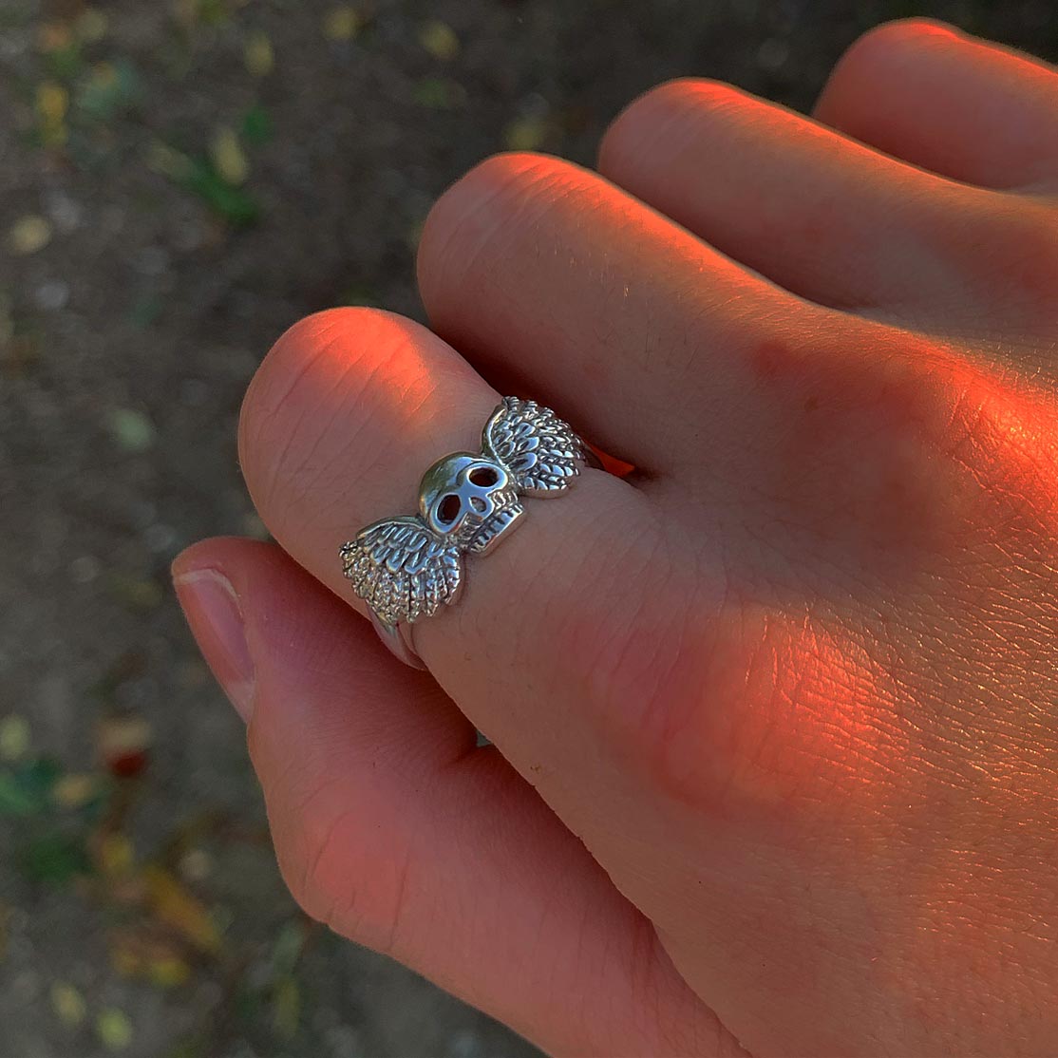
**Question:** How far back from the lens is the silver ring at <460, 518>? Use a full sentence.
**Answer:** Measured from the camera, the silver ring at <460, 518> is 0.115m away.

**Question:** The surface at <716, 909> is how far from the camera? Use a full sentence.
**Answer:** In this image, the depth of the surface at <716, 909> is roughly 0.112m.

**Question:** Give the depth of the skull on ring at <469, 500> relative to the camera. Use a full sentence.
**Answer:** The camera depth at the skull on ring at <469, 500> is 0.115m.

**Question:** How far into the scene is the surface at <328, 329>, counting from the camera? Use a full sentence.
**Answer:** Seen from the camera, the surface at <328, 329> lies at a depth of 0.129m.

